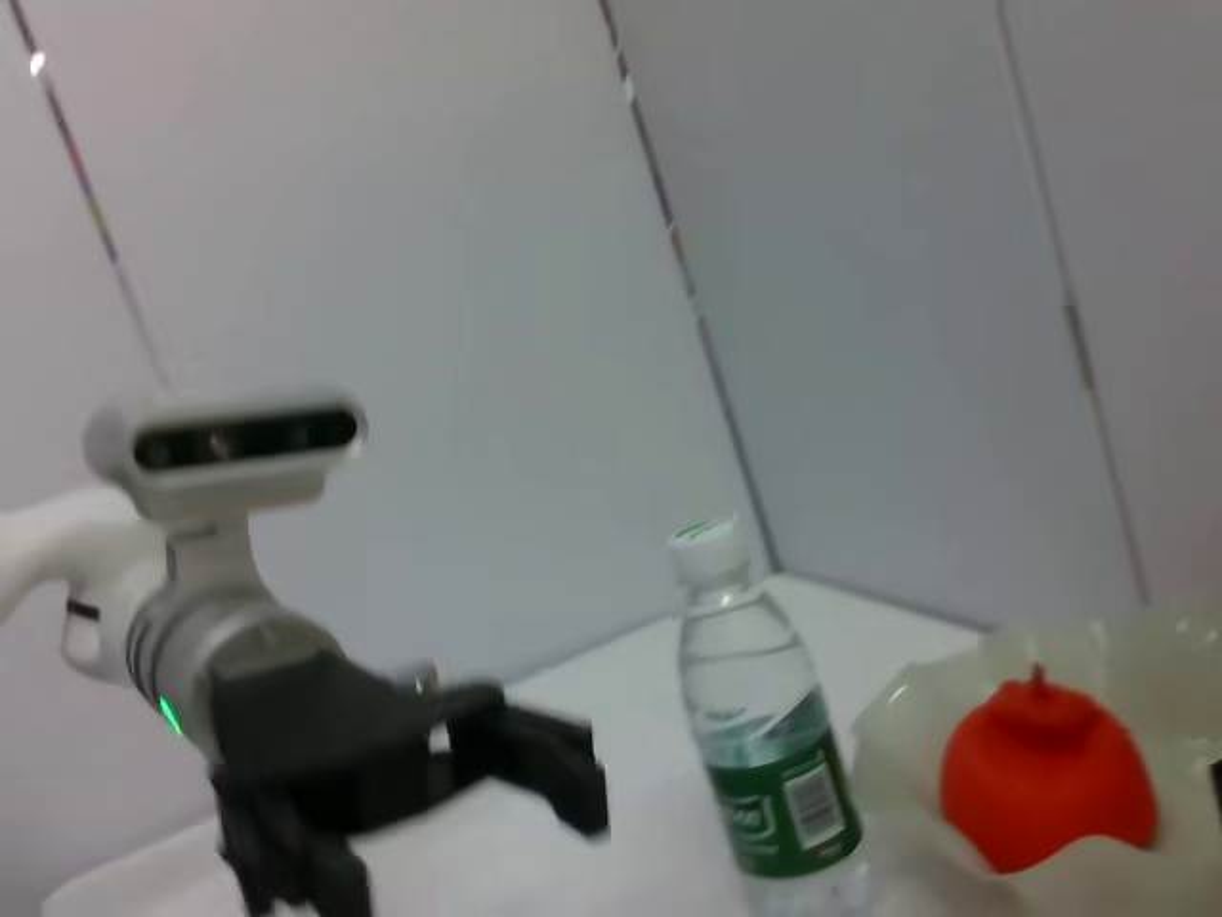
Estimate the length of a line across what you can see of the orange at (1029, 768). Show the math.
Real size ≈ 7.9 cm
Edge pixels: (941, 785), (1136, 748)
Size in the image = √((1136 − 941)² + (785 − 748)²) = 198 px
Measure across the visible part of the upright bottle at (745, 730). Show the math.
Real size ≈ 5.8 cm
Edge pixels: (695, 745), (827, 707)
Size in the image = √((827 − 695)² + (745 − 707)²) = 137 px
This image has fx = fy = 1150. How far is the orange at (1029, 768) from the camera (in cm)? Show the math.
Depth = focal length × real size ÷ size in the image = 1150 × 7.9 ÷ 198 = 45.9 cm
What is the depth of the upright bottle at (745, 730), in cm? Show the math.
Depth = focal length × real size ÷ size in the image = 1150 × 5.8 ÷ 137 = 48.7 cm
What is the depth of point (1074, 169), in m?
0.531
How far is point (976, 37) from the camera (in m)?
0.553
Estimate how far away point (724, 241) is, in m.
0.842
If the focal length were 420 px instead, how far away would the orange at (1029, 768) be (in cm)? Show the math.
Depth = focal length × real size ÷ size in the image = 420 × 7.9 ÷ 198 = 16.8 cm
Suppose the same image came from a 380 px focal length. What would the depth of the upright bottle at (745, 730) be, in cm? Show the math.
Depth = focal length × real size ÷ size in the image = 380 × 5.8 ÷ 137 = 16.1 cm
